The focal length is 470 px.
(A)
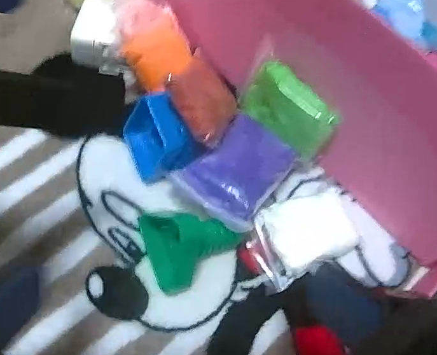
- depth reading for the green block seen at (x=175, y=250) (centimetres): 22.4
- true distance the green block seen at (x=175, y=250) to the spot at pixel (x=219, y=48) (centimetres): 12.9
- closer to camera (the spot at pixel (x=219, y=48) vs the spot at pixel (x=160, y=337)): spot at pixel (x=160, y=337)
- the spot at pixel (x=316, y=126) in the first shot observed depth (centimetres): 24.4
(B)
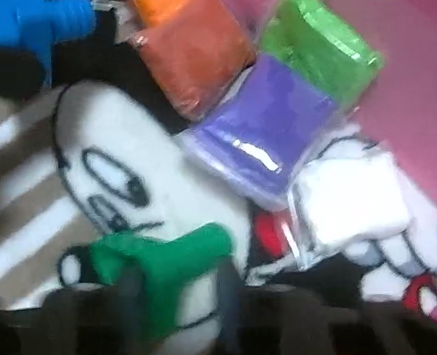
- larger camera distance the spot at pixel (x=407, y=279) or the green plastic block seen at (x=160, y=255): spot at pixel (x=407, y=279)
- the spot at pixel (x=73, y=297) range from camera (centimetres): 9.0
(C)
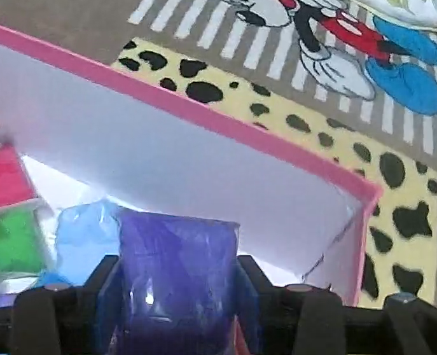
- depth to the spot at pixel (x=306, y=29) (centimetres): 48.4
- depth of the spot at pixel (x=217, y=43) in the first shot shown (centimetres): 28.0
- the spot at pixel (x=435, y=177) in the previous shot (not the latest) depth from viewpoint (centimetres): 20.0
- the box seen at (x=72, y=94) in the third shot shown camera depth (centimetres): 24.7
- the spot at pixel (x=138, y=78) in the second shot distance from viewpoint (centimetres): 21.2
